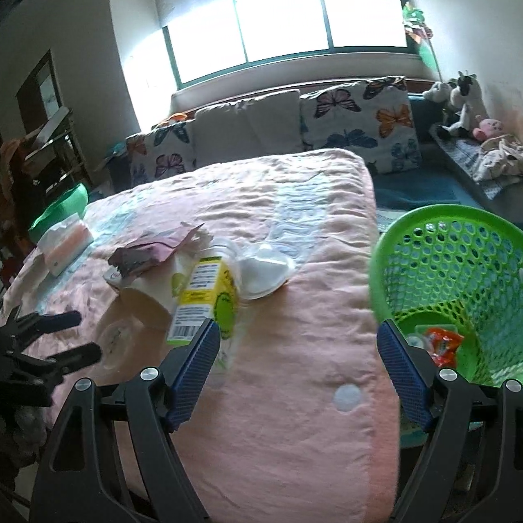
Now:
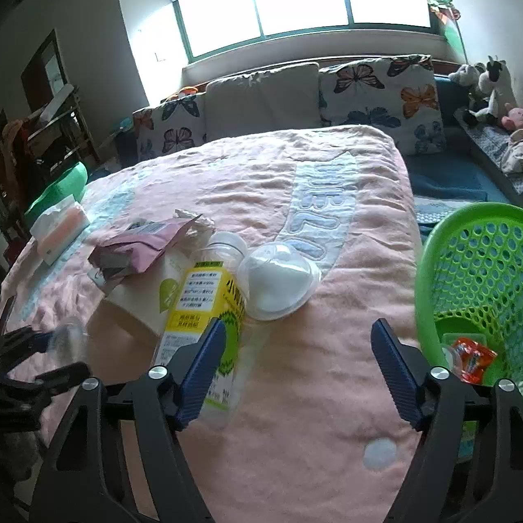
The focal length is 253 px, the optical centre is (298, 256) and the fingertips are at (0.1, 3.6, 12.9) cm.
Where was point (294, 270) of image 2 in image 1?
[275, 263]
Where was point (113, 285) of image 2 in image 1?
[133, 278]
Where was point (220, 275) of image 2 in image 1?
[220, 265]
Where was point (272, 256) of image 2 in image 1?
[258, 255]
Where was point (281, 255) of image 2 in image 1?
[265, 254]
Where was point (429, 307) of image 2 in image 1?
[380, 285]
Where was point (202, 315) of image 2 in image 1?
[207, 292]
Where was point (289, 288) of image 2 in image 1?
[271, 275]
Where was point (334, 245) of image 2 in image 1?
[307, 246]
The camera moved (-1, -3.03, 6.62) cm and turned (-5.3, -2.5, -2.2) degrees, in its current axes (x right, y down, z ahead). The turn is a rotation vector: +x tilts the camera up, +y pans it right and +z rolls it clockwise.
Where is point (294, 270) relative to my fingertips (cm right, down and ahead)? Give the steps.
Same point in image 1: (275, 263)
Lens distortion: small
With the camera's turn undone = (275, 263) rotated by (5.3, 2.5, 2.2) degrees = (286, 239)
Disparity in y = 239 - 270 = -31 px
Pixels from centre = 239 - 256 = -17 px
Depth = (focal length * move down - pixels from centre * move ahead) / disparity = (253 * (-3.03) - (-17) * 6.62) / (-31) = (-766.59 - (-112.54)) / (-31) = -654.05 / (-31) = 21.1 cm
Right of the camera = (x - centre x) * depth / focal length = (294 - 298) * 21.1 / 253 = -0.3 cm
Down from the camera = (y - centre y) * depth / focal length = (270 - 256) * 21.1 / 253 = 1.2 cm
Offset = (right, down, depth) - fingertips = (-0.3, 1.2, 21.1) - (0.1, 3.6, 12.9) = (-0.4, -2.4, 8.2) cm
If I closed now, would that point be between the fingertips? no
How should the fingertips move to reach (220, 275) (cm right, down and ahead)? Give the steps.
Same point in image 1: (220, 265)
Lens distortion: small
With the camera's turn undone = (220, 265) rotated by (5.3, 2.5, 2.2) degrees = (232, 239)
Disparity in y = 239 - 275 = -36 px
Pixels from centre = 239 - 256 = -17 px
Depth = (focal length * move down - pixels from centre * move ahead) / disparity = (253 * (-3.03) - (-17) * 6.62) / (-36) = (-766.59 - (-112.54)) / (-36) = -654.05 / (-36) = 18.2 cm
Right of the camera ≈ -5.8 cm
Down from the camera ≈ 1.4 cm
Offset = (right, down, depth) - fingertips = (-5.8, 1.4, 18.2) - (0.1, 3.6, 12.9) = (-5.9, -2.2, 5.3) cm
If I closed now, would that point be between the fingertips? no
